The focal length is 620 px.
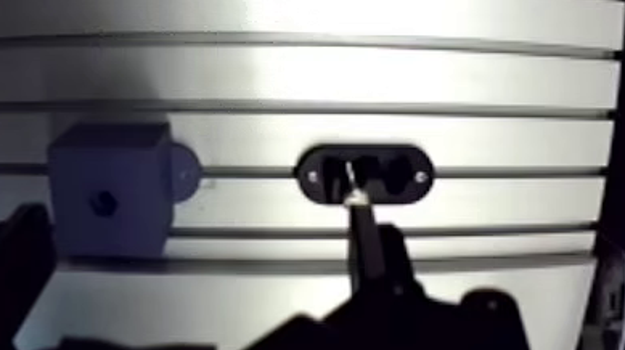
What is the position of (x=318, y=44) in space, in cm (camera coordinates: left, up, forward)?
(-0.5, 9.5, 44.1)

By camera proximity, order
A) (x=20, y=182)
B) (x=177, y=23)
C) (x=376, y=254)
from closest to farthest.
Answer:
(x=376, y=254) → (x=177, y=23) → (x=20, y=182)

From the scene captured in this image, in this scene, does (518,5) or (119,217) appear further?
(518,5)

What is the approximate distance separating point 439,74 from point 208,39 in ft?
0.567

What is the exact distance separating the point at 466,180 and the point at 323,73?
14.2cm

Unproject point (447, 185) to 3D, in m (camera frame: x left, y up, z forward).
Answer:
(-0.106, -0.009, 0.476)

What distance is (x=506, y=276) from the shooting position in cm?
49.1

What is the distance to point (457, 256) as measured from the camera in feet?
1.630

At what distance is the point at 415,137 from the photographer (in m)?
0.463

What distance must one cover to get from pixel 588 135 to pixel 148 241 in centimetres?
35.4

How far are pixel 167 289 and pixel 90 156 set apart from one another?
5.68 inches

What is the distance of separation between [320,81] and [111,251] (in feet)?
0.626

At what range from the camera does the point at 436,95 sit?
0.454 meters

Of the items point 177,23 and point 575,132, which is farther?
point 575,132

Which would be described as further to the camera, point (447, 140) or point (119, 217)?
point (447, 140)

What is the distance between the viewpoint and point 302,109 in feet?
1.493

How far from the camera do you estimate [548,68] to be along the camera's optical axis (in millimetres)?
455

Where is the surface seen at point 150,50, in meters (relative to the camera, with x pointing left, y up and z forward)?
(0.117, 0.089, 0.428)

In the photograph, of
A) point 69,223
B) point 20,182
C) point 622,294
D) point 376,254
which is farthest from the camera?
point 622,294

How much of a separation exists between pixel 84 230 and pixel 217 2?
0.184 metres

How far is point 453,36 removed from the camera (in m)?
0.441

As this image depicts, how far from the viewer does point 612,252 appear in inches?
19.93

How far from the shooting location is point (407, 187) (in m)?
0.444
